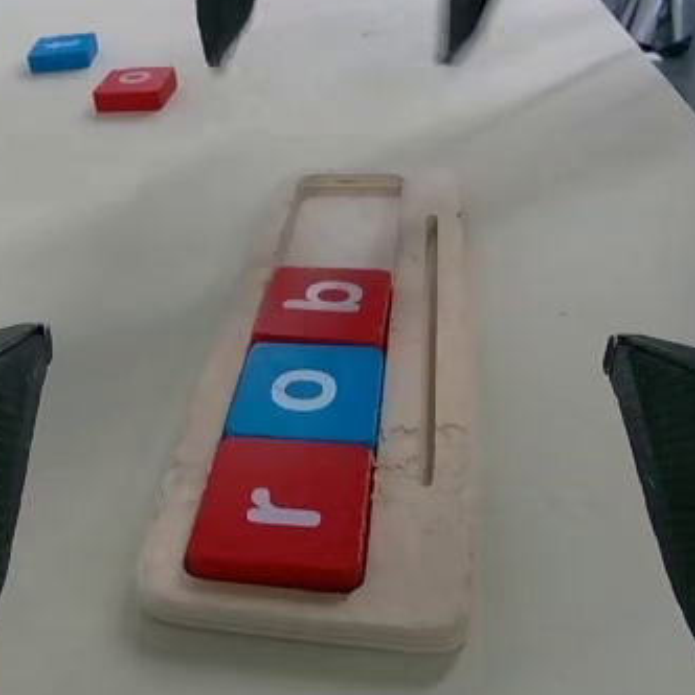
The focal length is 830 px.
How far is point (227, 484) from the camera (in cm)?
14.9
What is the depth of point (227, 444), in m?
0.16
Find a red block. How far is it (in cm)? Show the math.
Position in the image: (281, 520)
Edge pixels: (199, 506), (368, 520)
Size in the image = sqrt((368 - 199)**2 + (520 - 506)**2) = 170 px
Actual size ~ 3.0 cm
Depth = focal length * actual size / size in the image = 830 * 3.0 / 170 = 14.6 cm
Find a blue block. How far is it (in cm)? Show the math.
Position in the image: (300, 394)
Edge pixels: (240, 387), (382, 398)
Size in the image = sqrt((382 - 240)**2 + (398 - 387)**2) = 142 px
Actual size ~ 2.9 cm
Depth = focal length * actual size / size in the image = 830 * 2.9 / 142 = 17.0 cm
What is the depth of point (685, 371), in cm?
8.5
